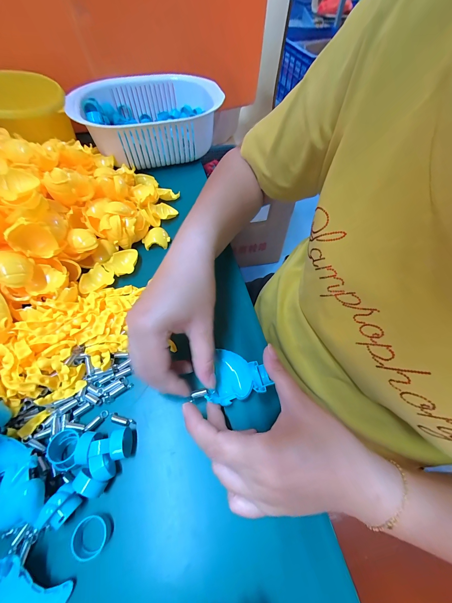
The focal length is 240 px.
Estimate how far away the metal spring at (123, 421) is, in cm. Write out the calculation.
Opposite edges: (111, 416), (136, 425)
True size ≈ 2.6 cm
Size in pixels = √((136 - 111)² + (425 - 416)²) = 27 px
Depth = focal length · true size / size in pixels = 240 · 2.6 / 27 = 23.1 cm
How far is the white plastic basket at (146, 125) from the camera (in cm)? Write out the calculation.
Opposite edges: (64, 109), (225, 97)
True size ≈ 31.4 cm
Size in pixels = √((225 - 64)² + (109 - 97)²) = 161 px
Depth = focal length · true size / size in pixels = 240 · 31.4 / 161 = 46.8 cm
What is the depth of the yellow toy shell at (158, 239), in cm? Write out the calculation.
Opposite edges: (142, 239), (170, 239)
True size ≈ 4.2 cm
Size in pixels = 170 - 142 = 28 px
Depth = focal length · true size / size in pixels = 240 · 4.2 / 28 = 36.0 cm
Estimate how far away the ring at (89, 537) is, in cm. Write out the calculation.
Opposite edges: (108, 514), (75, 559)
True size ≈ 4.5 cm
Size in pixels = √((108 - 75)² + (559 - 514)²) = 56 px
Depth = focal length · true size / size in pixels = 240 · 4.5 / 56 = 19.3 cm
